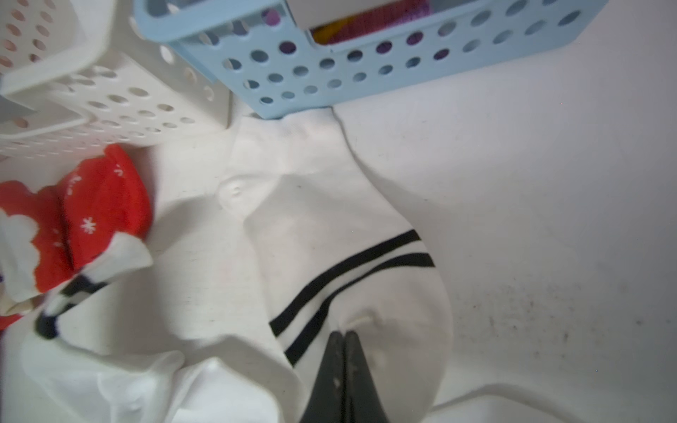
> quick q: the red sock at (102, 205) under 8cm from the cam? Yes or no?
No
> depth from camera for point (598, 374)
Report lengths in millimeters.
107mm
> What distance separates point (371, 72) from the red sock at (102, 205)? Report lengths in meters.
0.21m
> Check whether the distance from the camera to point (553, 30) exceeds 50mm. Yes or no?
Yes
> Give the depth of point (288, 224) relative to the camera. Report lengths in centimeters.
15cm
